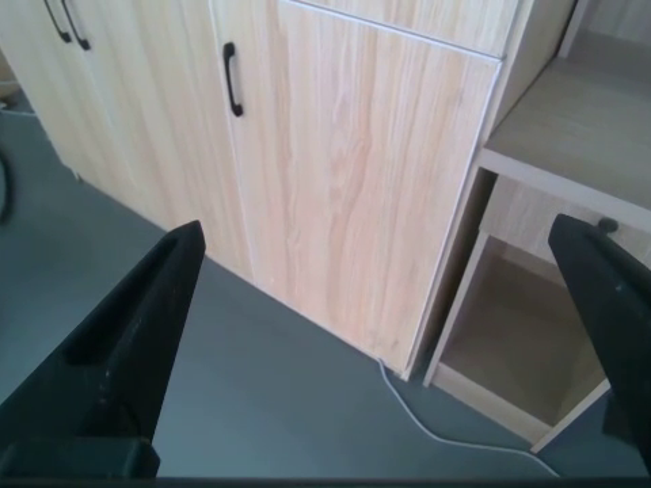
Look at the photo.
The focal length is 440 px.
The distance from the camera to the surface at (167, 69) is 794 mm.
The camera depth at the pale wood cabinet door near (361, 161) is 670 mm.
Of the pair the surface at (522, 393) and the surface at (350, 121), the one farther out is the surface at (522, 393).
The estimated depth of the surface at (56, 80) from the camera is 1061 mm.
Measured from the camera, the farther of the surface at (122, 141) and the surface at (278, 102) is the surface at (122, 141).
From the viewpoint of this photo, the surface at (284, 159) is 762 mm away.
